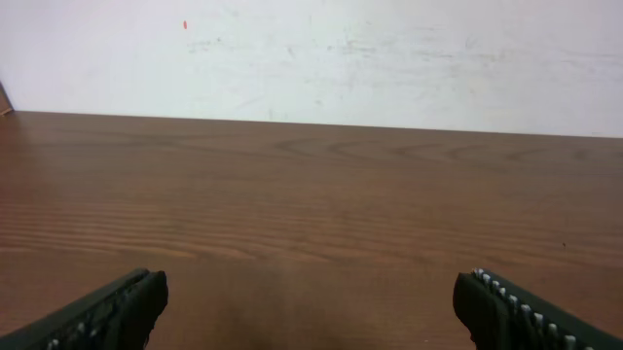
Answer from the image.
Is the camera more than 70 centimetres away from the white wall located at 311,58? Answer yes or no.
No.
distance camera the spot at pixel 92,66
(Unit: cm) Answer in a sentence.
The spot at pixel 92,66 lies at roughly 55.1 centimetres from the camera.
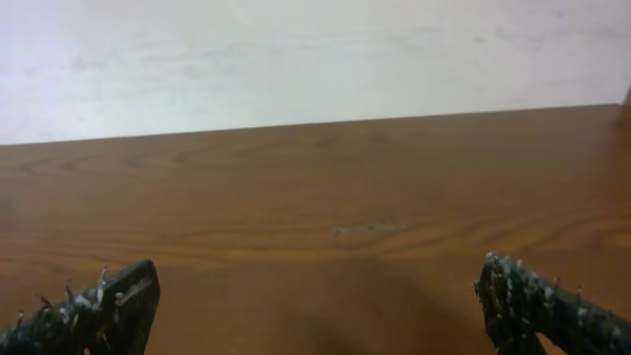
Is the camera more than 80 centimetres away from the pale wall located at 297,49? Answer yes or no.
No.
distance camera the spot at pixel 39,325
(Unit: cm) Answer in a sentence.
The spot at pixel 39,325 lies at roughly 6.3 centimetres from the camera.
